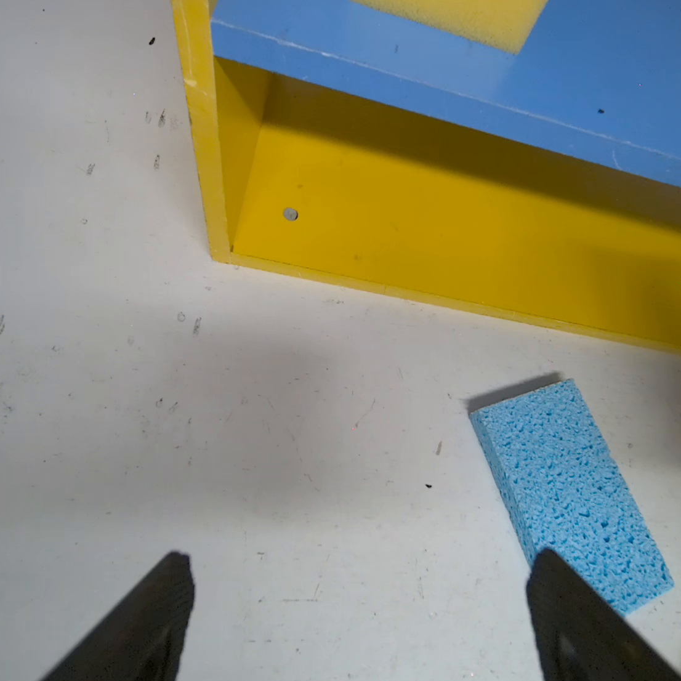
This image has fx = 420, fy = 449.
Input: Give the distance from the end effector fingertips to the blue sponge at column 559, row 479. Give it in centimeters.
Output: 19.1
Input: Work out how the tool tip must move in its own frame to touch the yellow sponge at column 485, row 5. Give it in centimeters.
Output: 4.7 right; 12.0 up; 12.6 forward
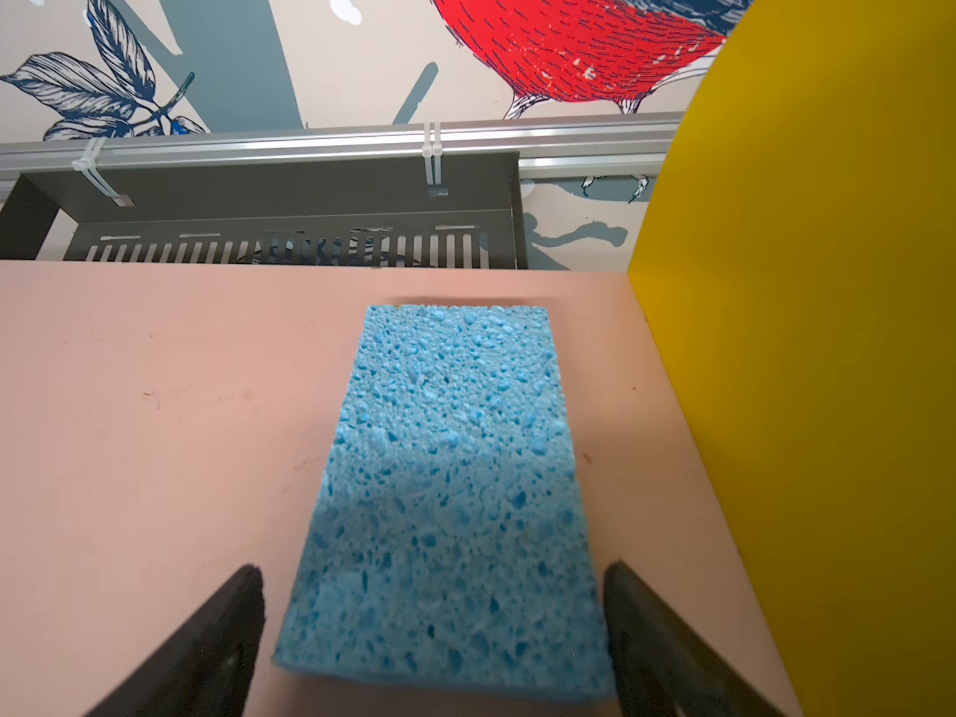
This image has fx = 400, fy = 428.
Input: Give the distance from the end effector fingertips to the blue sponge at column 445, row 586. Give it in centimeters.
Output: 0.4
